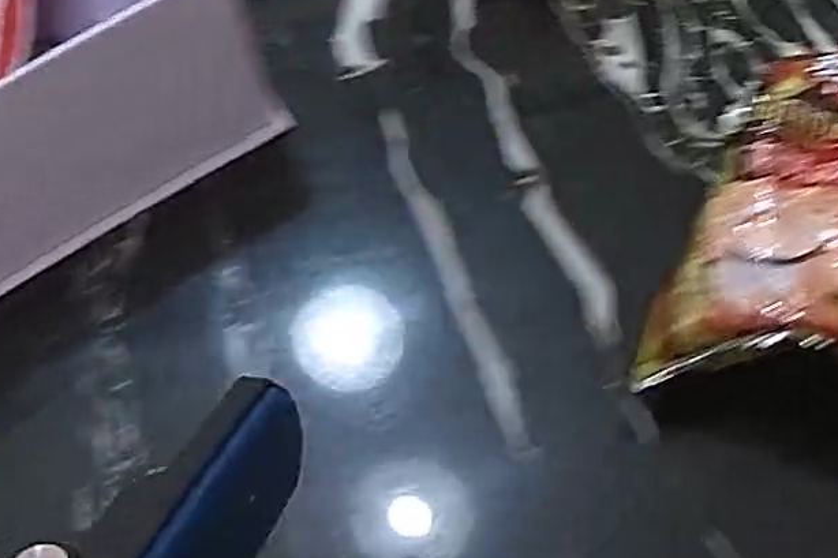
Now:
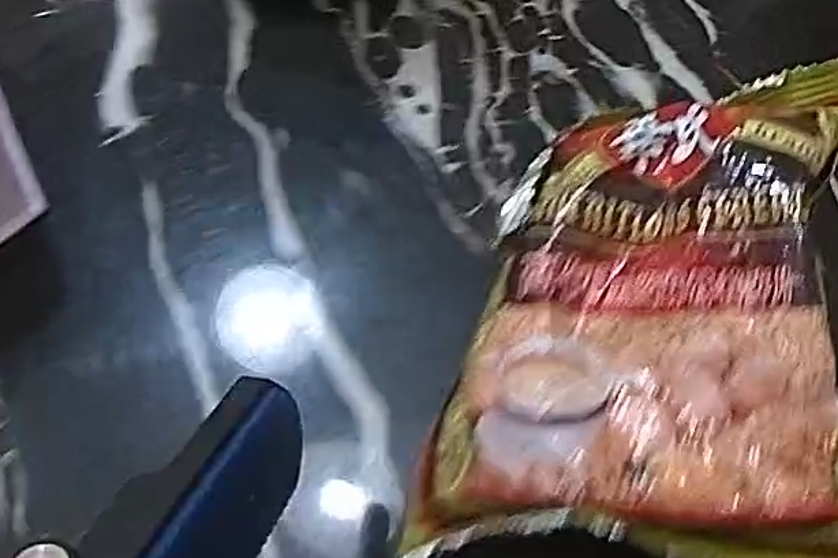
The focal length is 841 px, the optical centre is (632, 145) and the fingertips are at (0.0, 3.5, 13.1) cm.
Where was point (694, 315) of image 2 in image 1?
out of view
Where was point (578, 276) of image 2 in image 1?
[789, 160]
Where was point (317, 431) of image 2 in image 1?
[551, 302]
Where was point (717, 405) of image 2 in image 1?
out of view
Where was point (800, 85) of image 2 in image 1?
out of view
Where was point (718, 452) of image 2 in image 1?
out of view
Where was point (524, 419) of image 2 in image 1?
[752, 261]
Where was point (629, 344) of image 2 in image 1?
[831, 207]
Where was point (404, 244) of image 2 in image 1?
[617, 166]
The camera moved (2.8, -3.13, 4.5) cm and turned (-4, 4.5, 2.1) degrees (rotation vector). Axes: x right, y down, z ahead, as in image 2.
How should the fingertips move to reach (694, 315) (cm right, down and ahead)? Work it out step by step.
In image 1: out of view, so can't triangulate
Depth by eye ≈ 13.0 cm
Right of the camera = (x - centre x) * depth / focal length = (694 - 632) * 13.0 / 841 = 1.0 cm
Down from the camera = (y - centre y) * depth / focal length = (315 - 145) * 13.0 / 841 = 2.6 cm
From the fingertips = (right, down, depth) - fingertips = (1.0, 2.6, 13.0) - (0.0, 3.5, 13.1) = (1.0, -0.9, -0.1) cm
Between the fingers? yes
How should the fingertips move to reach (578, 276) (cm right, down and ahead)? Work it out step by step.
In image 1: (789, 160)
Lens distortion: small
With the camera's turn undone = (789, 160) rotated by (4, -4.5, -2.1) degrees = (721, 97)
Disparity in y = 97 - 276 = -179 px
Pixels from centre = 97 - 145 = -48 px
Depth = (focal length * move down - pixels from centre * move ahead) / disparity = (841 * (-3.13) - (-48) * 4.5) / (-179) = (-2632.33 - (-216)) / (-179) = -2416.33 / (-179) = 13.5 cm
Right of the camera = (x - centre x) * depth / focal length = (578 - 632) * 13.5 / 841 = -0.9 cm
Down from the camera = (y - centre y) * depth / focal length = (276 - 145) * 13.5 / 841 = 2.1 cm
From the fingertips = (right, down, depth) - fingertips = (-0.9, 2.1, 13.5) - (0.0, 3.5, 13.1) = (-0.9, -1.4, 0.4) cm
Between the fingers? maybe
